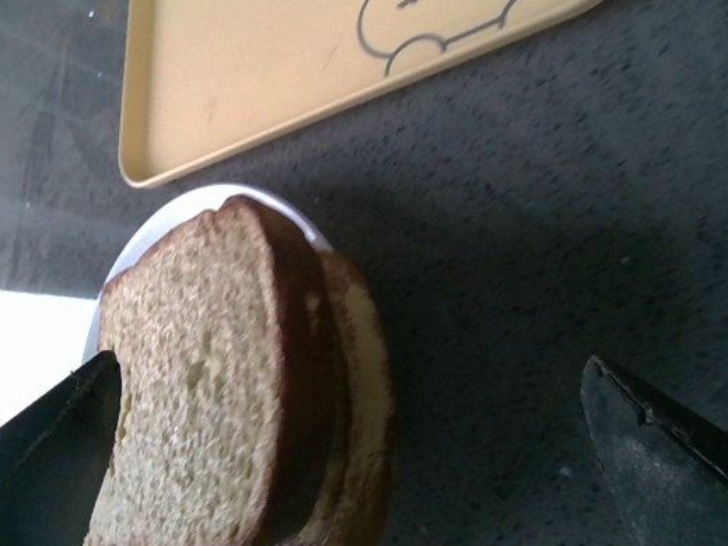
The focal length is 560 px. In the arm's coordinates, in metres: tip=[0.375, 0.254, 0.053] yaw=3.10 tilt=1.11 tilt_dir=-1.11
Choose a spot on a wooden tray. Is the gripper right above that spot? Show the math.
Wooden tray: at (282, 13)
Where the gripper would land: (561, 409)
Gap right in the image ≈ -0.103 m
Gap up in the image ≈ 0.204 m
Image right, in the arm's axes = (cos(yaw), sin(yaw)) = (cos(3.10), sin(3.10)) = (-0.999, 0.042)
Image up, in the arm's axes = (-sin(yaw), cos(yaw)) = (-0.042, -0.999)
Move = gap right · image right + gap up · image up = -0.103 · (-0.999, 0.042) + 0.204 · (-0.042, -0.999) = (0.094, -0.208) m
New position = tip + move = (0.375, 0.254) + (0.094, -0.208) = (0.469, 0.046) m
Distance to move = √(0.094² + (-0.208)²) = 0.228 m
Lined up (within 0.02 m)? 0.228 ≥ 0.02, so no
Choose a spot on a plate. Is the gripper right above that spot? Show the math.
Plate: at (170, 213)
Where the gripper would land: (561, 409)
Gap right in the image ≈ -0.160 m
Gap up in the image ≈ 0.100 m
Image right, in the arm's axes = (cos(yaw), sin(yaw)) = (cos(3.10), sin(3.10)) = (-0.999, 0.042)
Image up, in the arm's axes = (-sin(yaw), cos(yaw)) = (-0.042, -0.999)
Move = gap right · image right + gap up · image up = -0.160 · (-0.999, 0.042) + 0.100 · (-0.042, -0.999) = (0.156, -0.107) m
New position = tip + move = (0.375, 0.254) + (0.156, -0.107) = (0.531, 0.147) m
Distance to move = √(0.156² + (-0.107)²) = 0.189 m
Lined up (within 0.02 m)? 0.189 ≥ 0.02, so no
